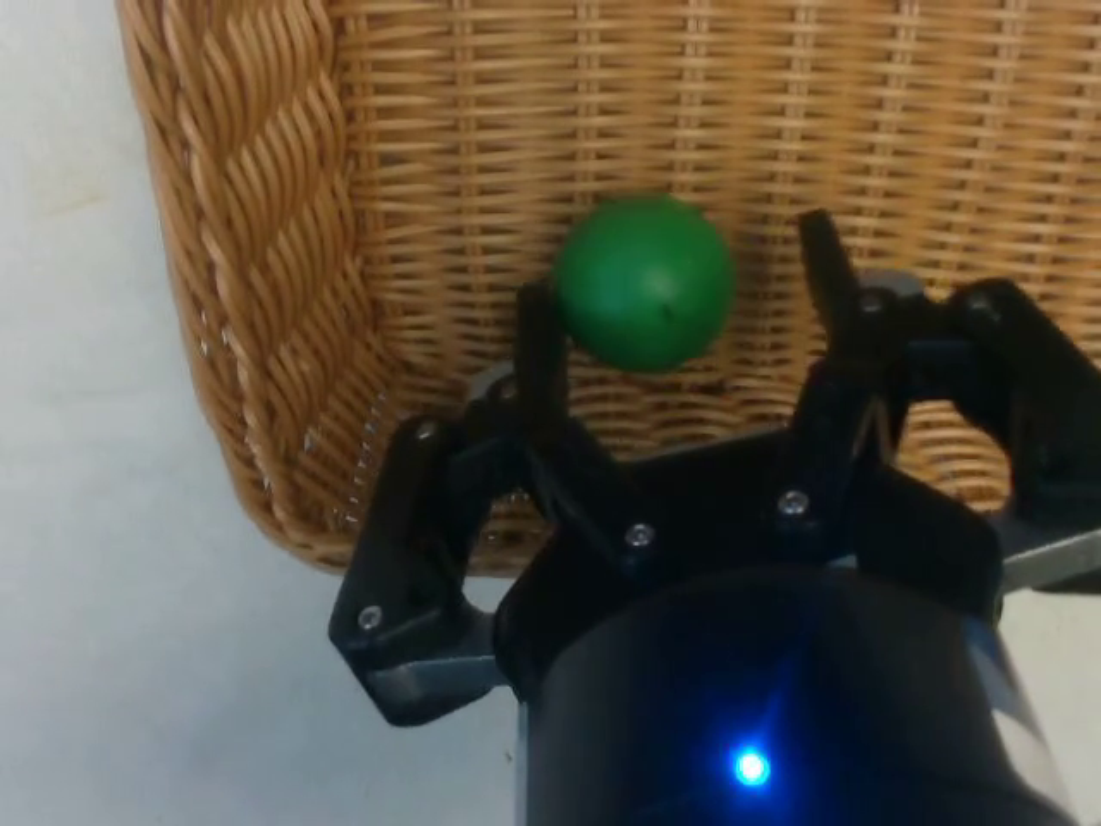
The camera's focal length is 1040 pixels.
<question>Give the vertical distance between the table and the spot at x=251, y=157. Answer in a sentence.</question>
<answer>Its height is 0.050 meters.</answer>
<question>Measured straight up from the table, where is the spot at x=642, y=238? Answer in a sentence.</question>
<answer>It's 0.061 meters up.</answer>
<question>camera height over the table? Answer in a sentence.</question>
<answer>It's 0.272 meters up.</answer>
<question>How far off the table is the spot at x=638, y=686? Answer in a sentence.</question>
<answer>Its height is 0.189 meters.</answer>
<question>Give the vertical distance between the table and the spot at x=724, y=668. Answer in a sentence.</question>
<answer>It's 0.190 meters up.</answer>
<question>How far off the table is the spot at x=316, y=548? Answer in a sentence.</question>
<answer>Its height is 0.062 meters.</answer>
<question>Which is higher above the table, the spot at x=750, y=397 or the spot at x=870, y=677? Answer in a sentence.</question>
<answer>It's the spot at x=870, y=677.</answer>
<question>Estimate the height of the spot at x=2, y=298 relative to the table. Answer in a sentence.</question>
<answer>Its height is 0.000 meters.</answer>
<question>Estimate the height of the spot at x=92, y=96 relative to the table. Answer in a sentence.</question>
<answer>It's 0.000 meters up.</answer>
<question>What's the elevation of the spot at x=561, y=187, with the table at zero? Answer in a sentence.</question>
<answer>Its height is 0.015 meters.</answer>
